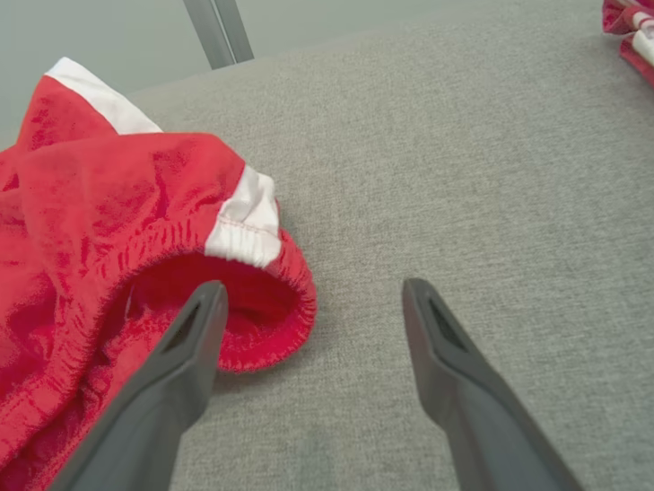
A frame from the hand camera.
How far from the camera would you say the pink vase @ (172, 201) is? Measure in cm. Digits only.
no pink vase in this image
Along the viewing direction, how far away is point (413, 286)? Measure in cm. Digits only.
10.3
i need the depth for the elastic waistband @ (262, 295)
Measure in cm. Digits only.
15.5
